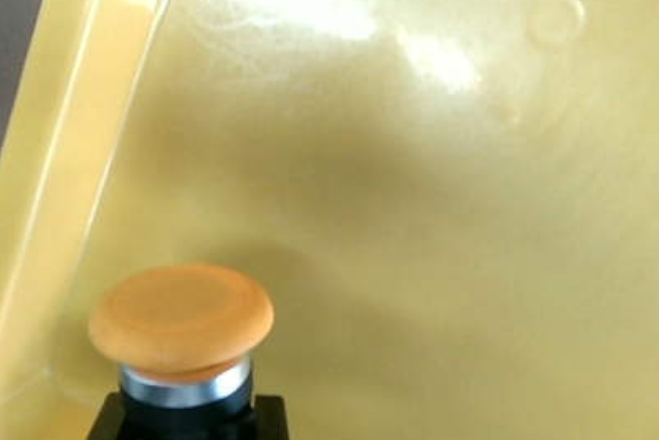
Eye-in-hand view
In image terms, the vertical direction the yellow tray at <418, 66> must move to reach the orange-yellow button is down.
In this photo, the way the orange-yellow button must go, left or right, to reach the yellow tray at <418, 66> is right.
